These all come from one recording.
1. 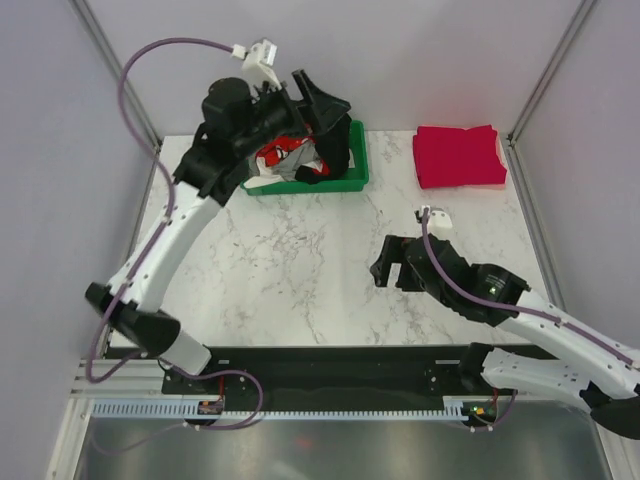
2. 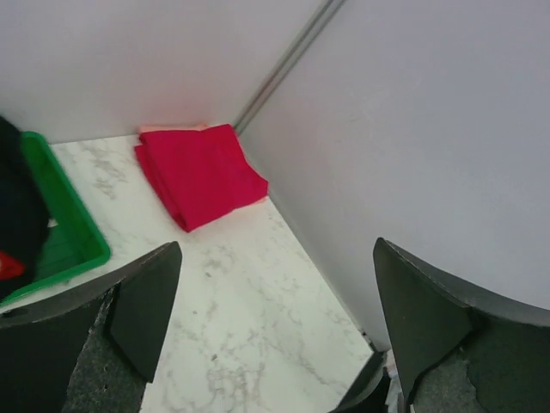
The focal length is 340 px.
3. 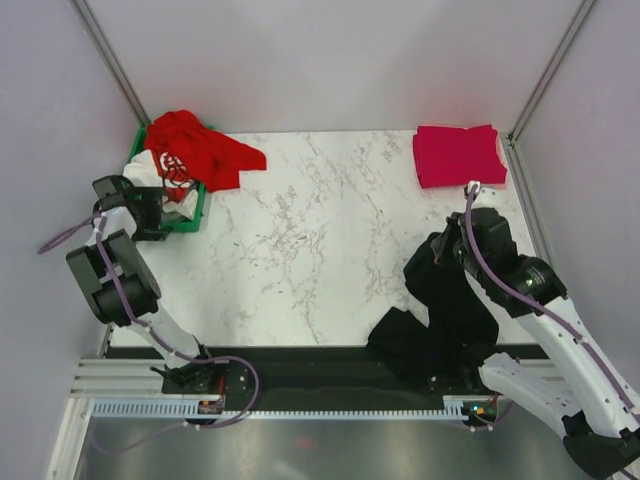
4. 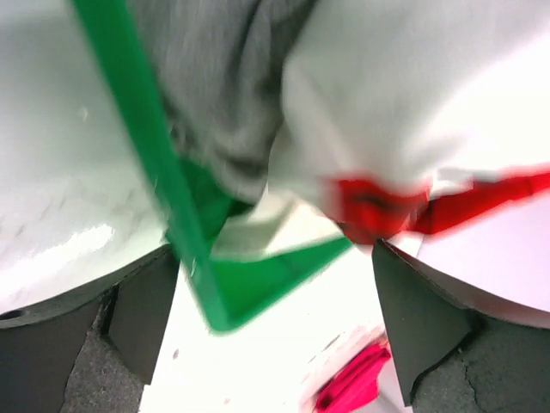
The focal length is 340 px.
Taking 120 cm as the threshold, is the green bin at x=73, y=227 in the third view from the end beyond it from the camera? Nope.
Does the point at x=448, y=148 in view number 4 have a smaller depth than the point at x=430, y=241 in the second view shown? Yep.
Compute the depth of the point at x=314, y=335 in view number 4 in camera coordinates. About 50.5 cm.
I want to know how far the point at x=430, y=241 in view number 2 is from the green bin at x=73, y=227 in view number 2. About 68.6 cm.
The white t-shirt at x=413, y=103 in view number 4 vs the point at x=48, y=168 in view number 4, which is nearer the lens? The white t-shirt at x=413, y=103 in view number 4.
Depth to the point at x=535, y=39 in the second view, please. About 55.1 cm.
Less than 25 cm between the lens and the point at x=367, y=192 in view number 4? Yep.
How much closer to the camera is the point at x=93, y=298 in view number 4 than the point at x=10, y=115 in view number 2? 41.7 cm.
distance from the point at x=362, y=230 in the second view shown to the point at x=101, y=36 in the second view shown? About 64.3 cm.
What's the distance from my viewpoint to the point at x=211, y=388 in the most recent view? About 37.6 cm.
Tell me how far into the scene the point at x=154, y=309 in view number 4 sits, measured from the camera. About 11.6 cm.
